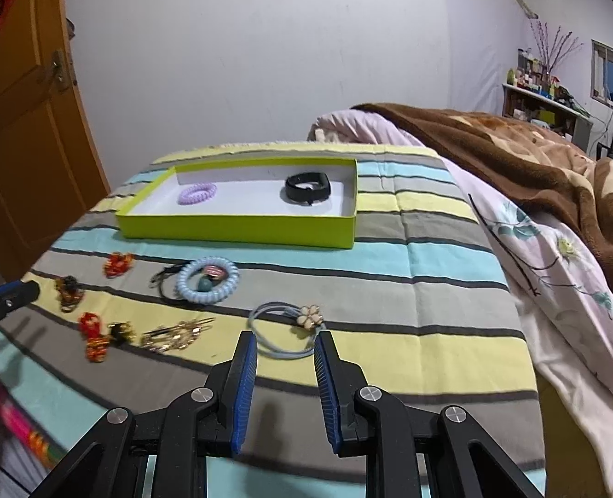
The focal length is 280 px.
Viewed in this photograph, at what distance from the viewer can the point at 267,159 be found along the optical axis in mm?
377

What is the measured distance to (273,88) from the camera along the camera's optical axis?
4.049ft

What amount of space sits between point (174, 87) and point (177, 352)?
1.334 meters

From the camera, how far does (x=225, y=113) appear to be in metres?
1.234

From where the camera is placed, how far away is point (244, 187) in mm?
376

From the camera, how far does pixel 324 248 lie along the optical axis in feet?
0.854

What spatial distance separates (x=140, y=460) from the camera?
5.3 centimetres

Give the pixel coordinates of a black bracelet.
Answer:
(309, 188)

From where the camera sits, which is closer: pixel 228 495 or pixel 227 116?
pixel 228 495

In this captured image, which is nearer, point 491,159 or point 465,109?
point 491,159

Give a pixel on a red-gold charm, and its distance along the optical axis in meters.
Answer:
[94,331], 0.177 meters

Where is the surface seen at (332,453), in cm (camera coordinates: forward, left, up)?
(12.1, -1.6, -10.7)

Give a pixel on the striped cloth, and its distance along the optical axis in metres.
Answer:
[423,292], 0.210 metres

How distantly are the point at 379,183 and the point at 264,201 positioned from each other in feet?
0.507

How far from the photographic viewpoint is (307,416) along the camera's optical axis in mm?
140

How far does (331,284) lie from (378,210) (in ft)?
0.415

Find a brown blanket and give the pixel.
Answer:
(538, 167)

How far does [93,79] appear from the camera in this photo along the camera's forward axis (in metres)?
0.878

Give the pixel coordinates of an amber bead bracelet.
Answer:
[68,290]

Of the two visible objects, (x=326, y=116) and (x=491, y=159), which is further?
(x=326, y=116)

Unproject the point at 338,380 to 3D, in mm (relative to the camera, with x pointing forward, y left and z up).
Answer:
(84, -11, -42)

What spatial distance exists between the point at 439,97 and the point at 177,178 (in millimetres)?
1774

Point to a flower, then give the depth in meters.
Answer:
(310, 317), 0.186 meters
